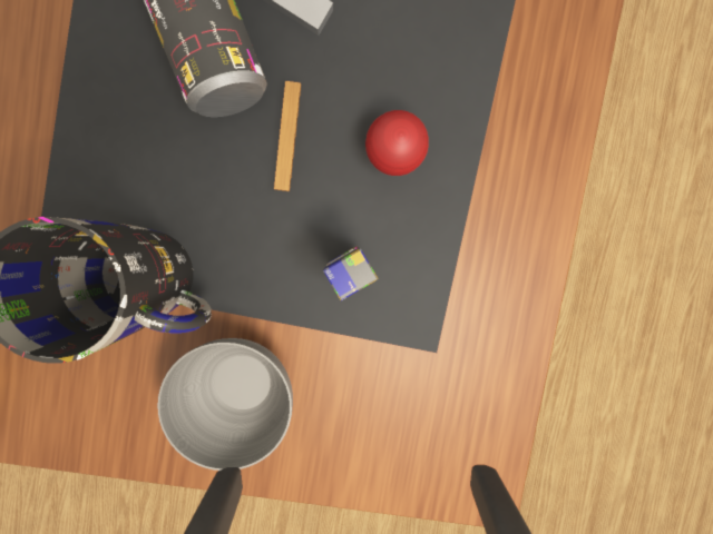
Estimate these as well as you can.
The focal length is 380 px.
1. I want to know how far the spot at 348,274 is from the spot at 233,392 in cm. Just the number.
14.7
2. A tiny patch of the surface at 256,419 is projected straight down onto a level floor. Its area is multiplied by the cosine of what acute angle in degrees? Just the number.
45
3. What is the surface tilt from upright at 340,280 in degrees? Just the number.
90
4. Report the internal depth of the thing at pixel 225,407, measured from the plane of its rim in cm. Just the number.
4.2
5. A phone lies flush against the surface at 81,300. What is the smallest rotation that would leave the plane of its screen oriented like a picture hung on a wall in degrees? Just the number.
3
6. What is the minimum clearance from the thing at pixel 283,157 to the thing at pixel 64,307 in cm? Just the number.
7.9
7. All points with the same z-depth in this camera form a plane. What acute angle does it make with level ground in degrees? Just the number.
5
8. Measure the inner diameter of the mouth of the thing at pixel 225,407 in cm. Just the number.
8.3
